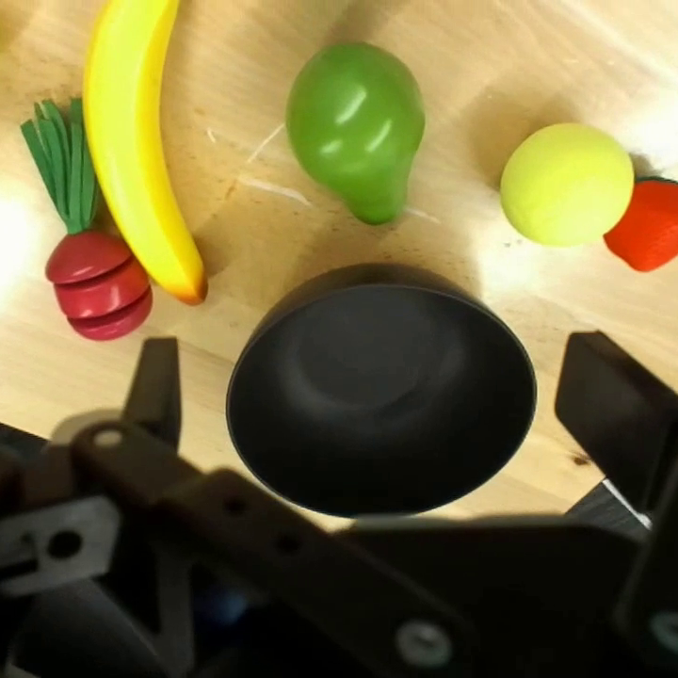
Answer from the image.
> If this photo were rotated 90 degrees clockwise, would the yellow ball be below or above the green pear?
below
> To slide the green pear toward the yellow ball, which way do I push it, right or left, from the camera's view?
right
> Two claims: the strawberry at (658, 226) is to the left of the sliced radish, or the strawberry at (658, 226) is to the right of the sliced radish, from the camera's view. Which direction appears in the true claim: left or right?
right
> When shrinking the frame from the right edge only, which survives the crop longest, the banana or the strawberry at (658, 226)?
the banana
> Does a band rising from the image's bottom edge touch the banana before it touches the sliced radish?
no
